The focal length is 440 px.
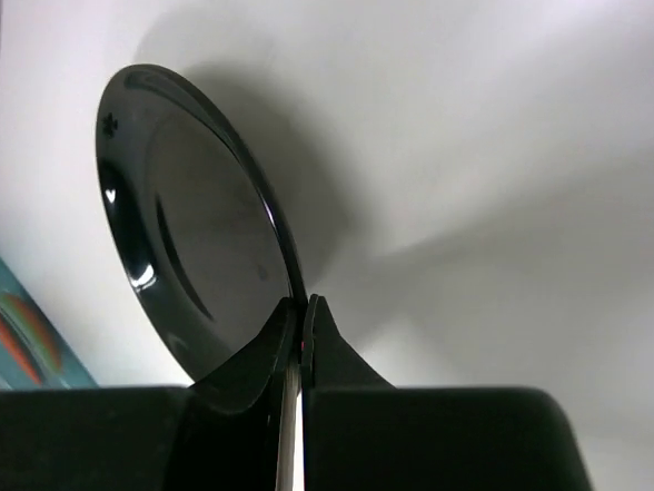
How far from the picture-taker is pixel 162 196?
217 mm

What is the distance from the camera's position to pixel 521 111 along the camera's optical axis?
0.390ft

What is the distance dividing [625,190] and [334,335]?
0.08 meters

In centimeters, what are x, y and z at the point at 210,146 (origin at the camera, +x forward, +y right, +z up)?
(17.3, -4.6, 3.9)

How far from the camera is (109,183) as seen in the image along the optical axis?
0.759ft

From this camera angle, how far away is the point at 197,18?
0.18 metres

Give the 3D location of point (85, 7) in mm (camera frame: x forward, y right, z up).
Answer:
(221, -124, 122)

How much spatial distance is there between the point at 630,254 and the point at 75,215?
1.280 ft

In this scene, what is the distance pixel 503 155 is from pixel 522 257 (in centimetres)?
3.3

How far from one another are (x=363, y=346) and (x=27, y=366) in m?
0.57

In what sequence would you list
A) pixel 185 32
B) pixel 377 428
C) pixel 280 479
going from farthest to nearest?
pixel 185 32 > pixel 280 479 > pixel 377 428

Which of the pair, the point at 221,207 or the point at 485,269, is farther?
the point at 221,207

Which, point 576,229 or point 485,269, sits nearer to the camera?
point 576,229

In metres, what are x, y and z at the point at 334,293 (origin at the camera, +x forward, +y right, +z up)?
(0.202, 0.003, -0.022)

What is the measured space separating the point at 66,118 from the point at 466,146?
0.916 ft

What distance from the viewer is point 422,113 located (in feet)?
0.45

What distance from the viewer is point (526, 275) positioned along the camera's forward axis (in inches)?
5.52

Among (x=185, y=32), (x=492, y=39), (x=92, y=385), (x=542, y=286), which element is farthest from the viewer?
(x=92, y=385)

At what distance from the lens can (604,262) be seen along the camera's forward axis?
0.12 meters

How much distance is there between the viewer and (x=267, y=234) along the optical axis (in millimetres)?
170

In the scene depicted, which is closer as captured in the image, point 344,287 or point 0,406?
point 0,406

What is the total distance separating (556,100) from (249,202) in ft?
0.35

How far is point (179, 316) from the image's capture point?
24.5 centimetres
